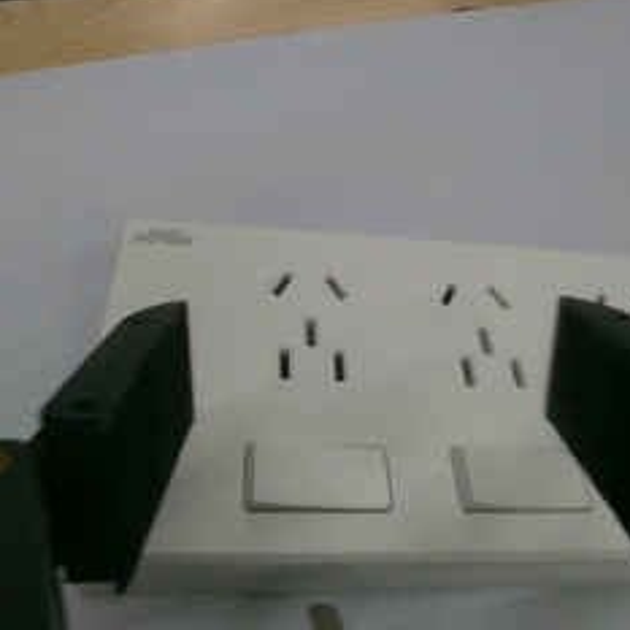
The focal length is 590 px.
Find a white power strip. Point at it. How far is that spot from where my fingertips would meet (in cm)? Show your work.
Where the fingertips would meet: at (364, 339), depth ~ 11.2 cm
White power strip: at (377, 474), depth ~ 11.9 cm
Forward = object depth - fingertip depth = 11.9 - 11.2 = 0.7 cm
Right of the fingertips ~ 0.3 cm
Down from the fingertips ~ 2.8 cm
Straight-line distance = sqrt(forward**2 + right**2 + down**2) = sqrt(0.7**2 + 0.3**2 + 2.8**2) = 2.9 cm
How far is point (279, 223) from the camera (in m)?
0.20
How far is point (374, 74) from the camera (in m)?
0.26
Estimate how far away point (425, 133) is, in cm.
23.8
